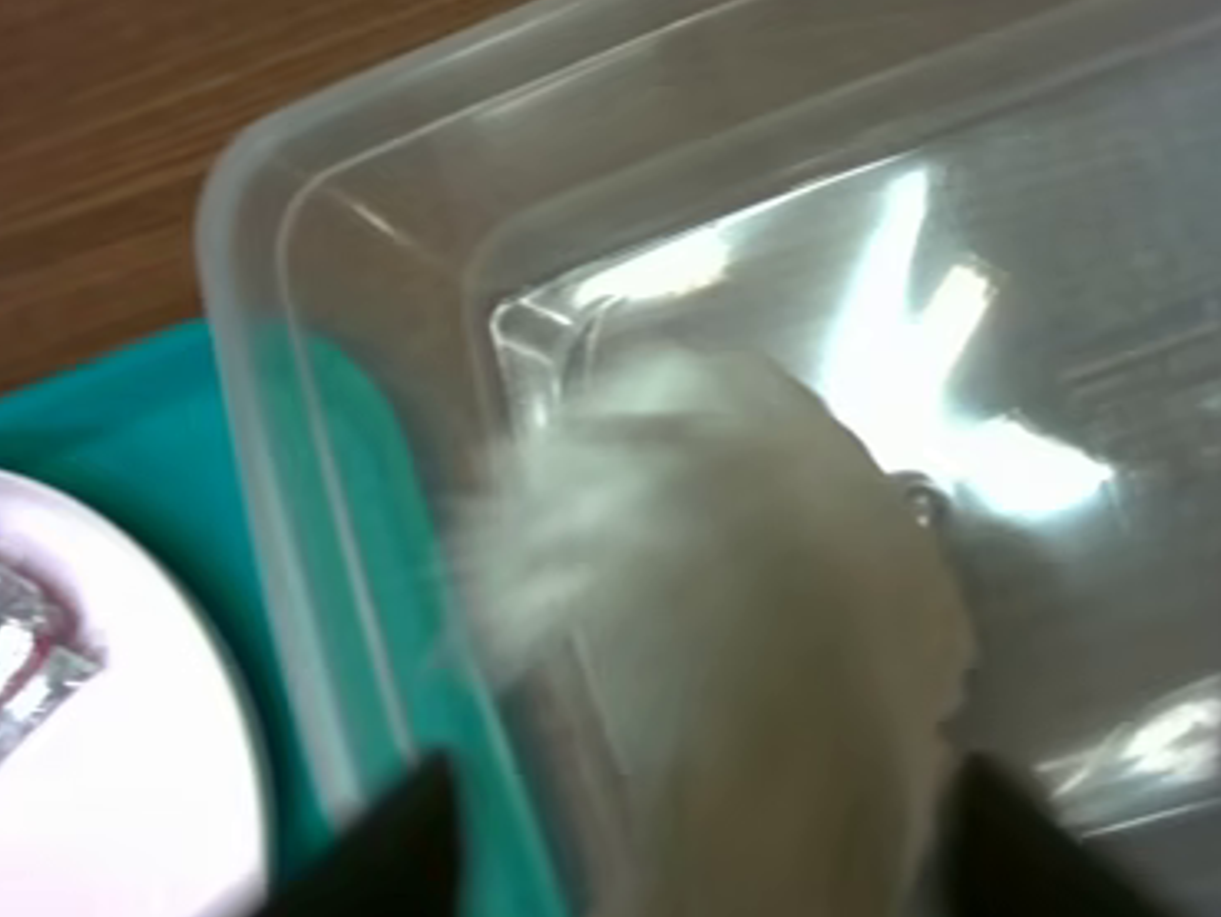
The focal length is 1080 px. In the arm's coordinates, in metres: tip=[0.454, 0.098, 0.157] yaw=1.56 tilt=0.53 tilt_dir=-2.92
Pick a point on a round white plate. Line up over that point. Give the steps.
Round white plate: pixel (97, 862)
Spot straight below the gripper: (795, 622)
Error right in the picture ≈ -0.171 m
Error up in the picture ≈ -0.063 m
Picture right, in the arm's axes = (cos(yaw), sin(yaw)) = (cos(1.56), sin(1.56)) = (0.011, 1.000)
Picture up, in the arm's axes = (-sin(yaw), cos(yaw)) = (-1.000, 0.011)
Move = error right · picture right + error up · picture up = -0.171 · (0.011, 1.000) + (-0.063) · (-1.000, 0.011) = (0.061, -0.172) m
Target = tip + move = (0.454, 0.098) + (0.061, -0.172) = (0.515, -0.074) m
Length of the move = √(0.061² + (-0.172)²) = 0.182 m
Lined up to begin with (within 0.02 m)? 0.182 ≥ 0.02, so no
